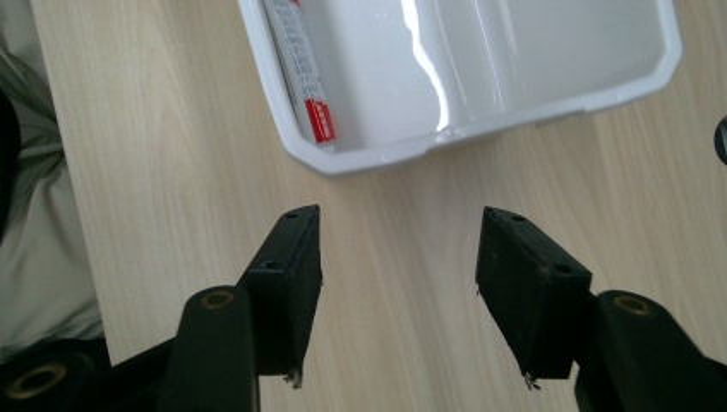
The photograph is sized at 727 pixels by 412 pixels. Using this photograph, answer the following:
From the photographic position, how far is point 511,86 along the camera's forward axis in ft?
0.949

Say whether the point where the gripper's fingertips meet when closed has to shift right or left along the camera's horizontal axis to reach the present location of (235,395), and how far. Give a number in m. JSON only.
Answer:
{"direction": "left", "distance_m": 0.025}

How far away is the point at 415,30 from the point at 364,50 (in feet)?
0.142

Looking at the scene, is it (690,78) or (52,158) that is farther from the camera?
(52,158)

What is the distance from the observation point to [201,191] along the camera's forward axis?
0.851 ft

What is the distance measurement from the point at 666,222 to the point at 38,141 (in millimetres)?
560

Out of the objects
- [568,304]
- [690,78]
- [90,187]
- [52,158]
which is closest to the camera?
[568,304]

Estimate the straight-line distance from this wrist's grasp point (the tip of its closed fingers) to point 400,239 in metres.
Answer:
0.166

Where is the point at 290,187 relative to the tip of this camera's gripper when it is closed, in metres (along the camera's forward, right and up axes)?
(0.155, -0.061, 0.019)

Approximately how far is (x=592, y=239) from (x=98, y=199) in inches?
14.41

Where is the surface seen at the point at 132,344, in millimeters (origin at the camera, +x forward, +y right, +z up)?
(252, -157, -94)

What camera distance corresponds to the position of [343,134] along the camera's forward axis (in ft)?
0.896

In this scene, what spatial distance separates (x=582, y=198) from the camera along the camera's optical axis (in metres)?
0.295

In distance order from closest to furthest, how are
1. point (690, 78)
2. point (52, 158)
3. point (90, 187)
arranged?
1. point (90, 187)
2. point (690, 78)
3. point (52, 158)

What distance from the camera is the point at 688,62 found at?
0.310m

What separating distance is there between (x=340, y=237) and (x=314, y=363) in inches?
3.59

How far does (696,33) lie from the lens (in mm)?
312

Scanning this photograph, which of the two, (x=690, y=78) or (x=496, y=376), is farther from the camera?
(x=690, y=78)

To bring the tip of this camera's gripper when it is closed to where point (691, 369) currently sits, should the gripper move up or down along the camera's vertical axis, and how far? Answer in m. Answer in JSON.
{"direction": "down", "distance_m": 0.017}

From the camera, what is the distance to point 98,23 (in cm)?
25.5

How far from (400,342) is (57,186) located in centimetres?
32.9

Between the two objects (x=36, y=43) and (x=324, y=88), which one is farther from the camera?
(x=36, y=43)

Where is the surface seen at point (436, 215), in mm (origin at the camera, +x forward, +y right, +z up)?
(280, 55, -7)

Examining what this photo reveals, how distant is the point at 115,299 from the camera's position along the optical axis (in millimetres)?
251

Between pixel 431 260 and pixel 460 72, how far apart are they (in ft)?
0.473

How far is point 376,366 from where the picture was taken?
0.271 metres

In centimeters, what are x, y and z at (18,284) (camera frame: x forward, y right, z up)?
(30.8, -28.6, -6.5)
